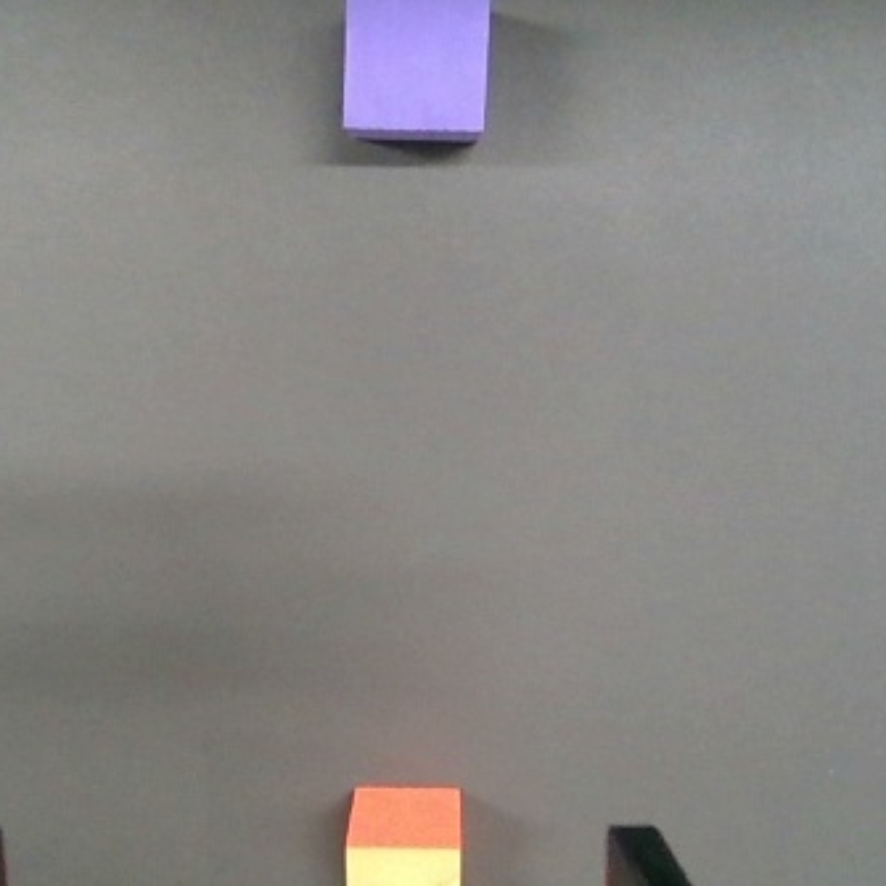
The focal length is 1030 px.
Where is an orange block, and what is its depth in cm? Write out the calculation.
Location: (400, 868)
Endpoints: (345, 870), (464, 870)
Span in pixels = 464 - 345 = 119 px
Physical span ≈ 6.2 cm
Distance from the camera = focal length × physical span / span in pixels = 1030 × 6.2 / 119 = 53.7 cm
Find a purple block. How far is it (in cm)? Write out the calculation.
Location: (419, 59)
Endpoints: (345, 62), (490, 62)
Span in pixels = 490 - 345 = 145 px
Physical span ≈ 6.2 cm
Distance from the camera = focal length × physical span / span in pixels = 1030 × 6.2 / 145 = 44.0 cm
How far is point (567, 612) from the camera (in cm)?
55.3
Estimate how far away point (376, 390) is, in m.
0.531
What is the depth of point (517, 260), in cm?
50.8
